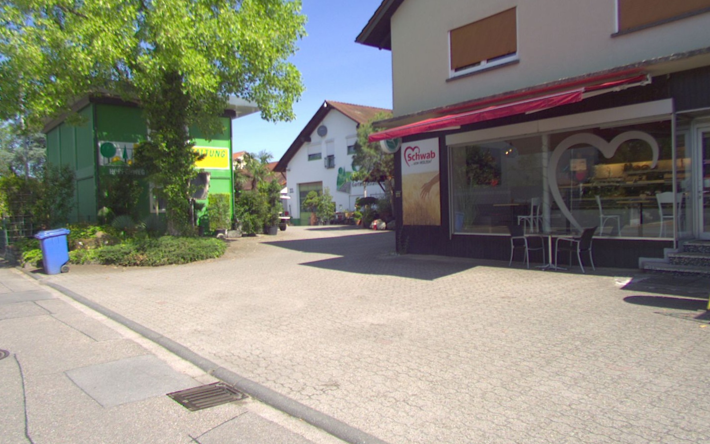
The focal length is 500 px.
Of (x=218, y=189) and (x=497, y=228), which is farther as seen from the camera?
(x=218, y=189)

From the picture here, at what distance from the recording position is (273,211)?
74.8 feet

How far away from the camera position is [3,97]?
469 inches

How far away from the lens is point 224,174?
22.6 m

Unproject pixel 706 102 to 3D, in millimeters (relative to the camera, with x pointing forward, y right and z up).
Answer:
(9629, 6533, 2163)

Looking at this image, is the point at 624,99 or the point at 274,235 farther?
the point at 274,235

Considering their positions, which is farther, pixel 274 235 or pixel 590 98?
pixel 274 235

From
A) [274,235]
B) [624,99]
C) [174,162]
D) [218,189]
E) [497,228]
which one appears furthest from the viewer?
[218,189]

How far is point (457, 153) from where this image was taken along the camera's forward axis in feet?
43.1

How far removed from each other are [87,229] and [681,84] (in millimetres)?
15301

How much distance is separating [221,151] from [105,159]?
5093 mm

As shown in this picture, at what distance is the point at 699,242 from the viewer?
9.25 metres

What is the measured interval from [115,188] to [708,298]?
17.9 m

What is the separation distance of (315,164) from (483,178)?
98.5ft

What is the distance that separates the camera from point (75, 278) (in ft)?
32.7

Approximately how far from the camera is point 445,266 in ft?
33.8

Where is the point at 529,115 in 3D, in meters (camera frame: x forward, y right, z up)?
(11.10, 3.79, 2.28)

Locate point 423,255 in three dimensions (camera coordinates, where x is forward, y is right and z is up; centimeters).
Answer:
(1233, 166, -79)

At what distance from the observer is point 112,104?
757 inches

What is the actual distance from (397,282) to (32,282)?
7331mm

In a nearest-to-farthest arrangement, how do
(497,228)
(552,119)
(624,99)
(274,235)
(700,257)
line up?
(700,257), (624,99), (552,119), (497,228), (274,235)

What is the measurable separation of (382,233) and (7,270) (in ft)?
45.0

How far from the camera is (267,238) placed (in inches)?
775
